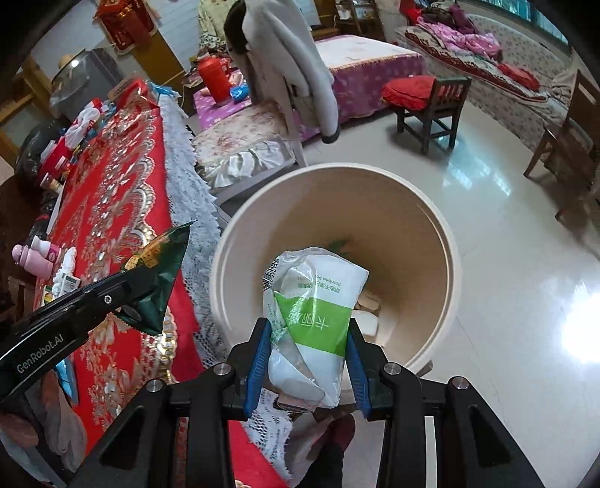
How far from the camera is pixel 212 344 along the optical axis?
23.2cm

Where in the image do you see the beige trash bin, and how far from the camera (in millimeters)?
[431, 225], 218 millimeters

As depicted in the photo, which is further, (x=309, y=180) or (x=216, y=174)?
(x=216, y=174)

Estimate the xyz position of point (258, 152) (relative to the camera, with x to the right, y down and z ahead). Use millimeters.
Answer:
(-145, -387, 708)

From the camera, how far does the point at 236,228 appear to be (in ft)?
0.89

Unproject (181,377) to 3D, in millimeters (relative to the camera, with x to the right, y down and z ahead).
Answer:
(-110, 101, 173)

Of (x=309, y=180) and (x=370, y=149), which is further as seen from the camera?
(x=370, y=149)

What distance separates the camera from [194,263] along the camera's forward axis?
0.957ft

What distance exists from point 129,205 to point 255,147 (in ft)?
1.74

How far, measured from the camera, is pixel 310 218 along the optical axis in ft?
1.12

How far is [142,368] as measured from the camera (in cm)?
17.6

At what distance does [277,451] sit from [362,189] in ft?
1.07

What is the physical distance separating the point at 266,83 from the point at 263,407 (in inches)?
36.46

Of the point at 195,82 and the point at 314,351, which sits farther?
the point at 195,82

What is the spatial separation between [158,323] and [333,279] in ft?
0.38

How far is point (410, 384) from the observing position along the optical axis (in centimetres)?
6.5

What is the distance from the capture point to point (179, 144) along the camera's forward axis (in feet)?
1.65

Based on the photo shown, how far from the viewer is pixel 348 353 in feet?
0.33

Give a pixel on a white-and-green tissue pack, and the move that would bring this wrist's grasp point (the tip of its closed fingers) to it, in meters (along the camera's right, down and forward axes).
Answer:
(315, 300), offset (0.005, -0.021, -0.023)
